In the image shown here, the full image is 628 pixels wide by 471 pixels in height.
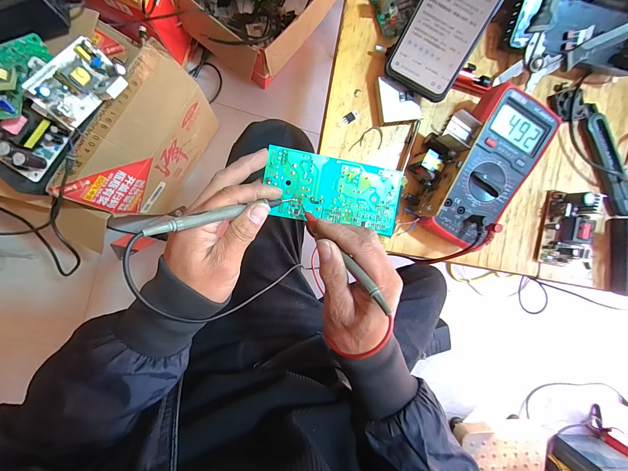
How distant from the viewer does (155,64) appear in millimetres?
488

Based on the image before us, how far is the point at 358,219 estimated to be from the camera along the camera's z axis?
0.313 m

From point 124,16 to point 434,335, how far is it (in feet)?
3.727

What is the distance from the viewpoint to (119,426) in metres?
0.247

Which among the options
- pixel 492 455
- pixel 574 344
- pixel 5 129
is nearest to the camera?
pixel 5 129

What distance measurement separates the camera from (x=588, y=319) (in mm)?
904

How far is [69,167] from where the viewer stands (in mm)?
468

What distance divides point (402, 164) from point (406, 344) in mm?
373

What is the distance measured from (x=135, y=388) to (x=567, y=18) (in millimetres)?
624

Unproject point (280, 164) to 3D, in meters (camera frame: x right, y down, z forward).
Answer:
(-0.035, -0.074, 0.301)

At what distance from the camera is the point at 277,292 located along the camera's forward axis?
0.450m

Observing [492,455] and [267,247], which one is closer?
[267,247]

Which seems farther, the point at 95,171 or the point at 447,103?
the point at 95,171

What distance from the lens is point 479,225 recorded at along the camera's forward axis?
0.323m

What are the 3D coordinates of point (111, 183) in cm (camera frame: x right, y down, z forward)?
(-37.8, -9.6, 53.5)

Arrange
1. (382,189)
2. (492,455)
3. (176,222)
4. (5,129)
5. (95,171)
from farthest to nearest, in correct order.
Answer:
1. (492,455)
2. (95,171)
3. (5,129)
4. (382,189)
5. (176,222)

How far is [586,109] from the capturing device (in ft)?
1.236

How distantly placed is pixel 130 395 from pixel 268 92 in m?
0.862

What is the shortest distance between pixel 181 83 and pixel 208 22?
22.4cm

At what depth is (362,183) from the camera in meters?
0.312

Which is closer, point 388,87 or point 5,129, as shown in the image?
point 388,87

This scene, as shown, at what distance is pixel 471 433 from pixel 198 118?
1209 mm

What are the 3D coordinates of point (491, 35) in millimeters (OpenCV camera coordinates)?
(225, -255, 365)
